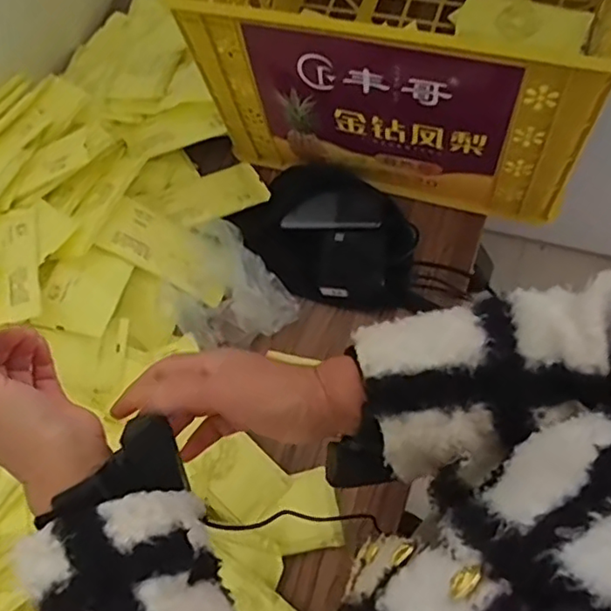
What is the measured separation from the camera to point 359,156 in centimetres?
75.6

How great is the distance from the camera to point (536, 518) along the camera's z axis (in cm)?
28.4

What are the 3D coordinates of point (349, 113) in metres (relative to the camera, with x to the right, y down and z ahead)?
(0.050, -0.216, 0.679)

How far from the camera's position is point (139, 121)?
86.0 centimetres

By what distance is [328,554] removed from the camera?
26.34 inches

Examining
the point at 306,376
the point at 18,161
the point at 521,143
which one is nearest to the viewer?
the point at 306,376

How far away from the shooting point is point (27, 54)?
1.177 m

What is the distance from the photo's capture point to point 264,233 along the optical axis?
0.771 m

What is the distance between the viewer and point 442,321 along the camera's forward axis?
394 millimetres

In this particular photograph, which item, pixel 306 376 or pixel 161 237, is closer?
pixel 306 376

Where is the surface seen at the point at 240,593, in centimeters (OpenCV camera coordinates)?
(-6.9, 30.4, 63.4)

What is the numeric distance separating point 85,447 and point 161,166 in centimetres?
55.1

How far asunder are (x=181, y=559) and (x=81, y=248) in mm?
448

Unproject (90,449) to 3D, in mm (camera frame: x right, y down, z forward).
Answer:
(-140, 93, 391)

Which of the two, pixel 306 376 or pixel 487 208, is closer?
pixel 306 376

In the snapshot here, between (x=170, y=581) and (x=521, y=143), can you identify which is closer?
(x=170, y=581)

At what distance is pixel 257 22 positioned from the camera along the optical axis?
0.588m

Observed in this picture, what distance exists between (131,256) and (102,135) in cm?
18.3

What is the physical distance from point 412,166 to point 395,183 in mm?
58

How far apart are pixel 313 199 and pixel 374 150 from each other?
0.110 metres

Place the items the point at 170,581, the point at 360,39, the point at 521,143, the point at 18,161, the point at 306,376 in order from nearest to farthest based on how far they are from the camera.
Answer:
the point at 170,581 < the point at 306,376 < the point at 360,39 < the point at 521,143 < the point at 18,161

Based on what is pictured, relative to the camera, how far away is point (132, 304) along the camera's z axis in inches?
28.70

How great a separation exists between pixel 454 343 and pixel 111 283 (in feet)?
1.526
